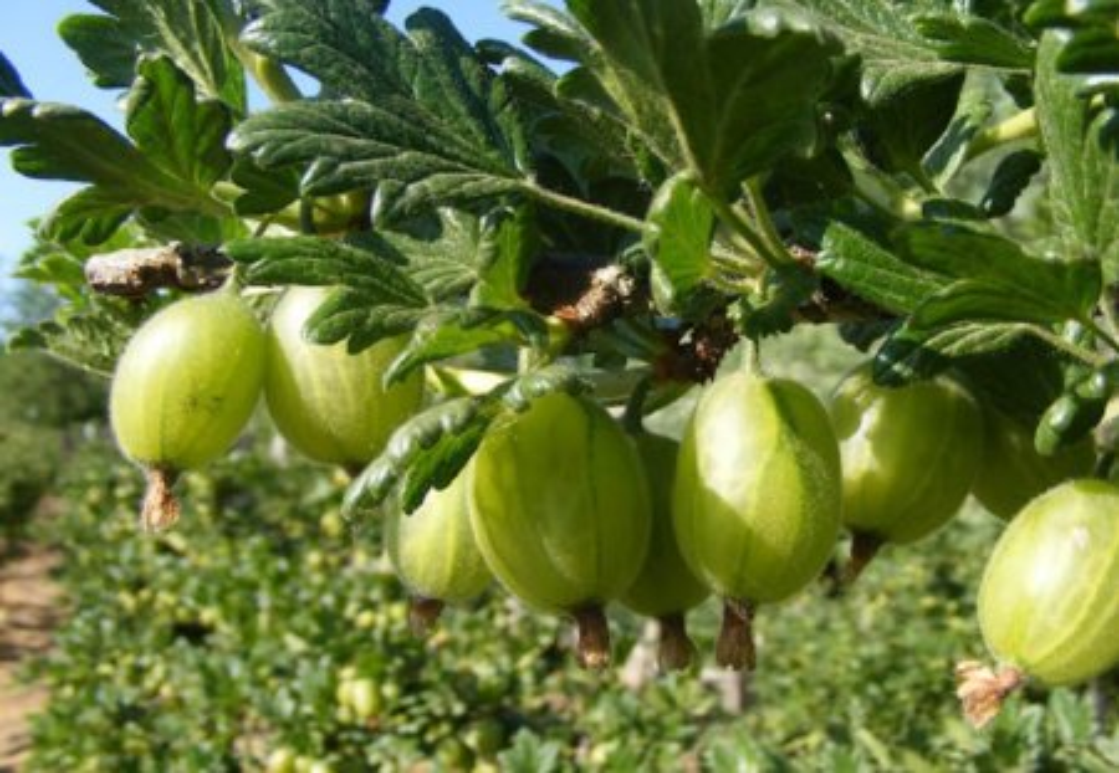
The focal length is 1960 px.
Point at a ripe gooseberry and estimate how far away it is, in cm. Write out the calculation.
Location: (757, 498)
Edges: (742, 667), (764, 379)
Size in pixels = √((764 - 742)² + (667 - 379)²) = 289 px
Actual size ≈ 2.9 cm
Depth = focal length · actual size / size in pixels = 1960 · 2.9 / 289 = 19.7 cm
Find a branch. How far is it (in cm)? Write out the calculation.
Location: (157, 269)
Edges: (85, 274), (232, 264)
Size in pixels = √((232 - 85)² + (274 - 264)²) = 147 px
Actual size ≈ 1.7 cm
Depth = focal length · actual size / size in pixels = 1960 · 1.7 / 147 = 22.7 cm
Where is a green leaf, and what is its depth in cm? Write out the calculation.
Location: (448, 438)
Edges: (344, 505), (568, 369)
Size in pixels = √((568 - 344)² + (505 - 369)²) = 262 px
Actual size ≈ 2.5 cm
Depth = focal length · actual size / size in pixels = 1960 · 2.5 / 262 = 18.7 cm
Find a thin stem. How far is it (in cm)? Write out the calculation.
Location: (585, 210)
Edges: (523, 187), (642, 229)
Size in pixels = √((642 - 523)² + (229 - 187)²) = 126 px
Actual size ≈ 1.3 cm
Depth = focal length · actual size / size in pixels = 1960 · 1.3 / 126 = 20.2 cm
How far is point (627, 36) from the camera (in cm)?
17.0
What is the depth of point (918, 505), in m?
0.211
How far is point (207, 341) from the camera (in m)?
0.213
